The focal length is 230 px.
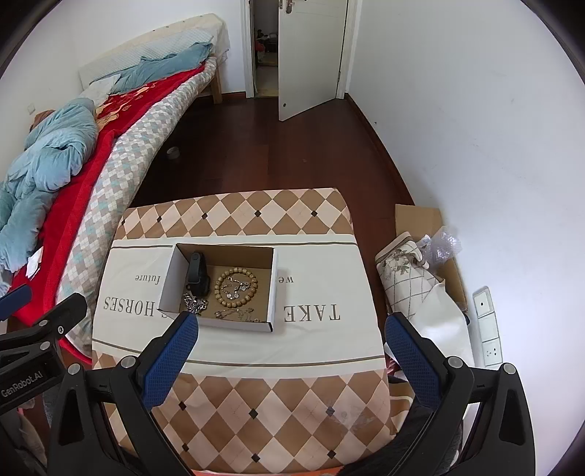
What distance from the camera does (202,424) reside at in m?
0.261

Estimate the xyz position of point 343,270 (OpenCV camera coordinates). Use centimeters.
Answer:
(9.8, 4.0, 41.5)

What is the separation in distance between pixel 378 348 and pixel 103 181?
0.856 meters

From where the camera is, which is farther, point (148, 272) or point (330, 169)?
point (330, 169)

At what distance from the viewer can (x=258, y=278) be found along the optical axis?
40.1cm

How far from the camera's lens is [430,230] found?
0.752m

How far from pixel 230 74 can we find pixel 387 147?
4.975 ft

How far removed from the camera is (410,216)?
757 millimetres

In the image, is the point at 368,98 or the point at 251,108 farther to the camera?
the point at 251,108

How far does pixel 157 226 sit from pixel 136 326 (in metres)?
0.231

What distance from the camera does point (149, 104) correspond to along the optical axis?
76.6cm

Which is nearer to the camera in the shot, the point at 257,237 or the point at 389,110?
the point at 257,237

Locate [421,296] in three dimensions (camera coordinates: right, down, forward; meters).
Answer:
(0.427, 0.156, 0.639)

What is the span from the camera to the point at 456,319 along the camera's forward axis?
577mm

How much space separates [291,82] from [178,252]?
1.519 m

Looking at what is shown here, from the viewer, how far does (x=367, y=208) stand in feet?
3.578

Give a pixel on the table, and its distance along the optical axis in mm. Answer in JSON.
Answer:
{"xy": [234, 403], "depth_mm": 287}

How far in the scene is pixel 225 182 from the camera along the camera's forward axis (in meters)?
1.154
